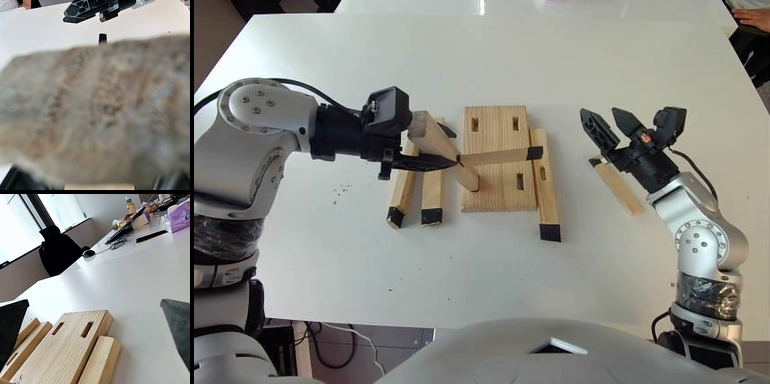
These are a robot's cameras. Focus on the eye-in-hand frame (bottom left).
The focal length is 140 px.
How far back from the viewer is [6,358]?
2.77 inches

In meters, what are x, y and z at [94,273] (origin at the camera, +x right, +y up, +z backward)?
(-0.004, 0.064, -0.574)

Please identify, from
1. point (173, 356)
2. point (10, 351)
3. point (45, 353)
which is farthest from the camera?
point (45, 353)

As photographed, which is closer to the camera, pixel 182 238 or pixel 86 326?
pixel 86 326

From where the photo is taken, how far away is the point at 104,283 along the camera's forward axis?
1.474 feet

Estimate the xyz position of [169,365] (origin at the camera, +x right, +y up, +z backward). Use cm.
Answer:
(9.1, -9.3, -16.2)

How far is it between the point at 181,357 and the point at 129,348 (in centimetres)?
15.0

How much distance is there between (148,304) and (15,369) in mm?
298

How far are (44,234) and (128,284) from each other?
1461mm

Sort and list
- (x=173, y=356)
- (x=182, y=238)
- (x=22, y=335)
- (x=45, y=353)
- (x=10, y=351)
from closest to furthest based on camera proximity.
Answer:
(x=10, y=351) → (x=173, y=356) → (x=45, y=353) → (x=22, y=335) → (x=182, y=238)

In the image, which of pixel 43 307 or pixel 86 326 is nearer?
pixel 86 326

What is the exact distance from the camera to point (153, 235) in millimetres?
607

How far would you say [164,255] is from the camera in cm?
40.8

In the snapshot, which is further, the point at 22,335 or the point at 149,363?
the point at 22,335

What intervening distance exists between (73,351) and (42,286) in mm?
657

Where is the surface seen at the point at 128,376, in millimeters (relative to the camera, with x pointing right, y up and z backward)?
(43, -114, -173)

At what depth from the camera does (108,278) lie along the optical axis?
0.461m

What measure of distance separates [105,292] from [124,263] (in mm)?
179

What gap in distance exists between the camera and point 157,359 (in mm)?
173

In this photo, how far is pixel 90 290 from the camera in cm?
45.4

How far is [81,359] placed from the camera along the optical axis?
198 mm

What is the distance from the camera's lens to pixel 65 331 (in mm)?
276

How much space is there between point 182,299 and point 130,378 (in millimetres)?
159
